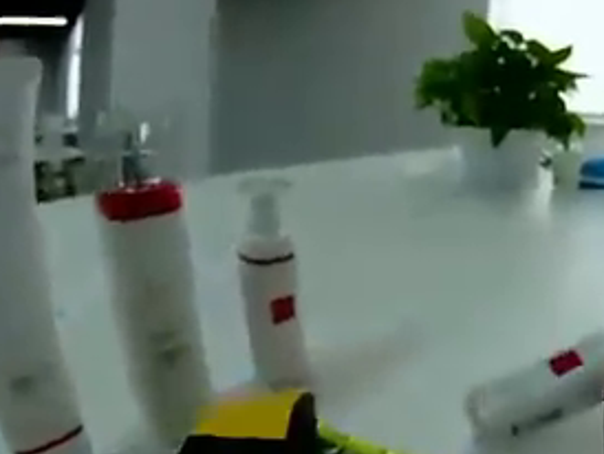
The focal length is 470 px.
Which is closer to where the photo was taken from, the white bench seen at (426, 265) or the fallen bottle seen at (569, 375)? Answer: The fallen bottle.
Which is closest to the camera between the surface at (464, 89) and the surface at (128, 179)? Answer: The surface at (128, 179).
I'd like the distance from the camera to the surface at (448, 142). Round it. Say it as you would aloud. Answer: Two hundred fifty-eight centimetres.
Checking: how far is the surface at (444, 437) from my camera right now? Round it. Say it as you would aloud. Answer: Twenty-two centimetres.
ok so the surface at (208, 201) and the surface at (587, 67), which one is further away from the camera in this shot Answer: The surface at (587, 67).
